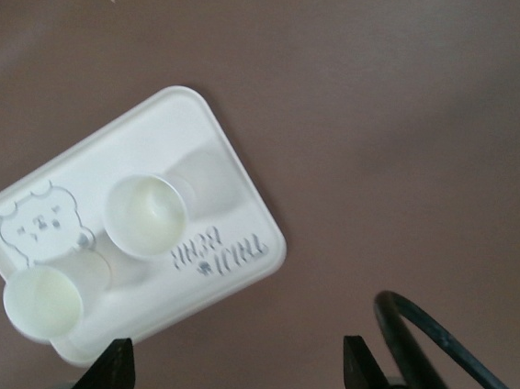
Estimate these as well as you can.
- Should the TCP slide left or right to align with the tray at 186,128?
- From what I can see, left.
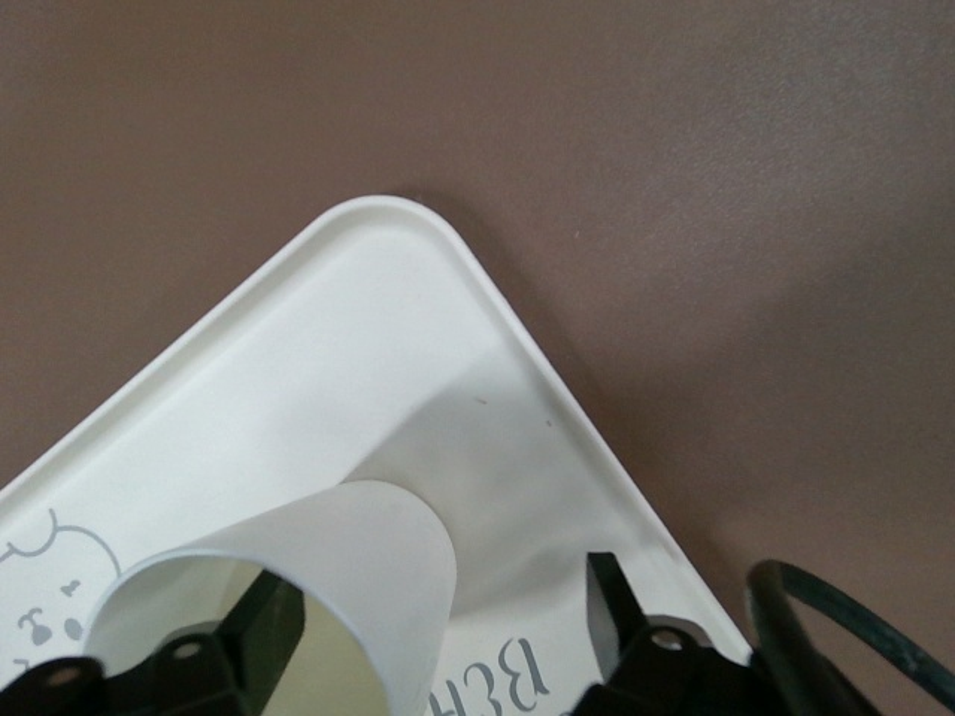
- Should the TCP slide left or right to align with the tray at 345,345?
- From what I can see, left.
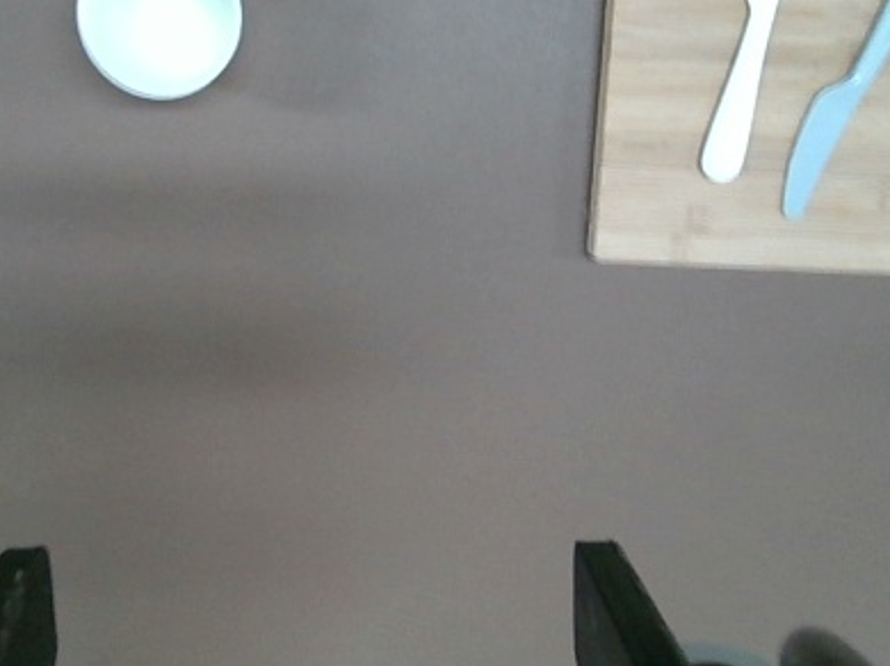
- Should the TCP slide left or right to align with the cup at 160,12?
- From what I can see, left.
